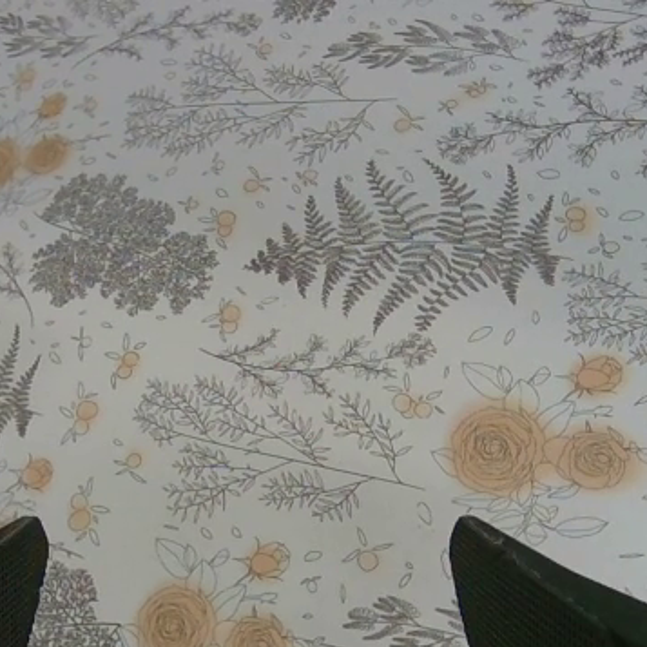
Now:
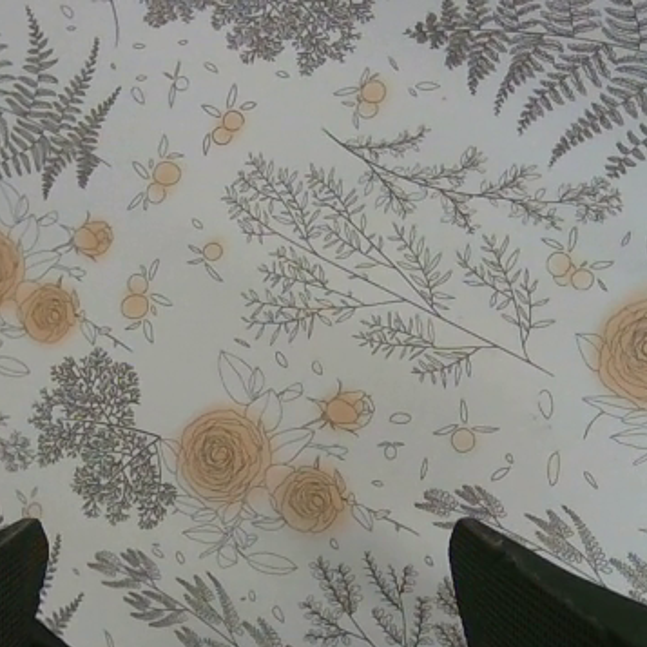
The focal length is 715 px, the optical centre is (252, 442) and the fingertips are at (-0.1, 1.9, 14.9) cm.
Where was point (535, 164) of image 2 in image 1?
[363, 335]
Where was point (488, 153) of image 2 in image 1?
[326, 335]
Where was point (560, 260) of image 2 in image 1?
[402, 399]
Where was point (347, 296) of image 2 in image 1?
[246, 469]
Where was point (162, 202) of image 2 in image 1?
[87, 432]
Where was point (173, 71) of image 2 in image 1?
[78, 334]
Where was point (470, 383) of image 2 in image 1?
[360, 512]
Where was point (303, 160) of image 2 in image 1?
[190, 374]
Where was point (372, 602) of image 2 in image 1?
out of view
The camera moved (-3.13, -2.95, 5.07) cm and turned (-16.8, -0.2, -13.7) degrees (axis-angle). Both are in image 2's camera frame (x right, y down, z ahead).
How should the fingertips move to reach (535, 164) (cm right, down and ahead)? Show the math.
Match in image 1: (363, 335)
Lens distortion: small
With the camera's turn undone = (363, 335) rotated by (16.8, 0.2, 13.7) degrees = (426, 140)
Disparity in x = 426 − 535 = -109 px
Pixels from centre = 426 − 252 = 174 px
Depth = (focal length × move right − pixels from centre × move ahead) ÷ disparity = (715 × (-3.13) − 174 × 5.07) ÷ (-109) = (-2237.95 − 882.18) ÷ (-109) = -3120.13 ÷ (-109) = 28.6 cm
Right of the camera ≈ 11.4 cm
Down from the camera ≈ -11.3 cm
Offset = (right, down, depth) − fingertips = (11.4, -11.3, 28.6) − (-0.1, 1.9, 14.9) = (11.5, -13.2, 13.7) cm
Between the fingers? no
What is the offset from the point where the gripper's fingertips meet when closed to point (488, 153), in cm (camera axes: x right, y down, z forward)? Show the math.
Match in image 1: (326, 335)
Lens distortion: small
With the camera's turn undone = (326, 335) rotated by (16.8, 0.2, 13.7) degrees = (387, 130)
Disparity in x = 387 − 488 = -101 px
Pixels from centre = 387 − 252 = 135 px
Depth = (focal length × move right − pixels from centre × move ahead) ÷ disparity = (715 × (-3.13) − 135 × 5.07) ÷ (-101) = (-2237.95 − 684.45) ÷ (-101) = -2922.4 ÷ (-101) = 28.9 cm
Right of the camera = (x − centre x) × depth ÷ focal length = (488 − 252) × 28.9 ÷ 715 = 9.5 cm
Down from the camera = (y − centre y) × depth ÷ focal length = (153 − 442) × 28.9 ÷ 715 = -11.7 cm
Offset = (right, down, depth) − fingertips = (9.5, -11.7, 28.9) − (-0.1, 1.9, 14.9) = (9.6, -13.6, 14.0) cm
Between the fingers? no
